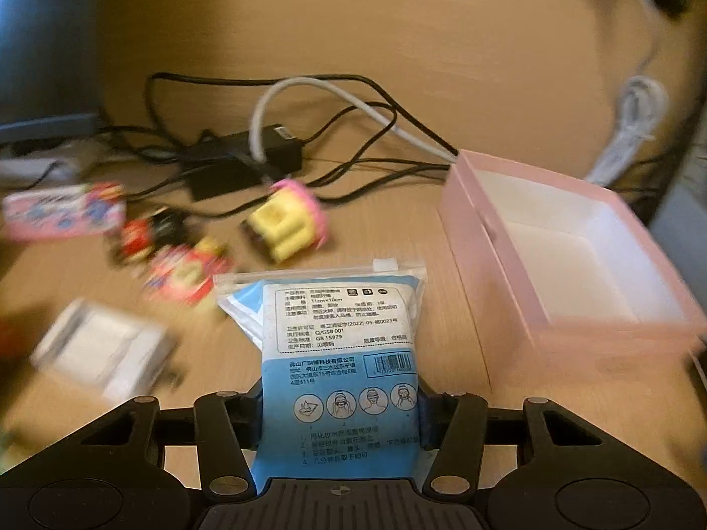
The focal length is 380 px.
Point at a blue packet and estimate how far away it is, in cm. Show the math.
Pixel: (337, 355)
Opposite edges: (261, 380), (418, 380)
Size in the image = 418 − 261 = 157 px
Physical size ≈ 5.1 cm
Distance = focal length × physical size ÷ size in the image = 380 × 5.1 ÷ 157 = 12.3 cm
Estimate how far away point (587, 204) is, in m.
0.322
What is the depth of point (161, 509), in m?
0.052
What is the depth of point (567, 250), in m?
0.332
